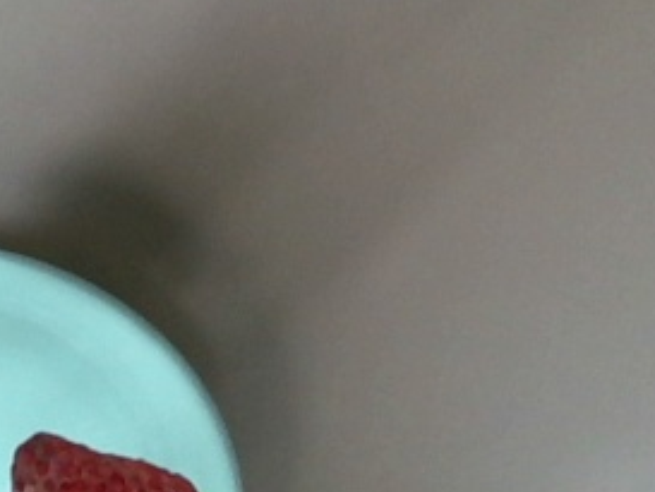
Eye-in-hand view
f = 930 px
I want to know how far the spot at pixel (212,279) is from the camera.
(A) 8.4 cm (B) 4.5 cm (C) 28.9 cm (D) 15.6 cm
C
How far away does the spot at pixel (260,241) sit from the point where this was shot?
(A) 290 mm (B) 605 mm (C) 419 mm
A
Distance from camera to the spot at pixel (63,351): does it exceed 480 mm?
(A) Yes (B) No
B
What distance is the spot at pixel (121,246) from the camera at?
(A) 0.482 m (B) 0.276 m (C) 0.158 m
B
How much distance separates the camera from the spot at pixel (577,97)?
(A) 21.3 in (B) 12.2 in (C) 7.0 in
B
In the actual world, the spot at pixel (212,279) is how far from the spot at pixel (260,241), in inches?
0.8 in.
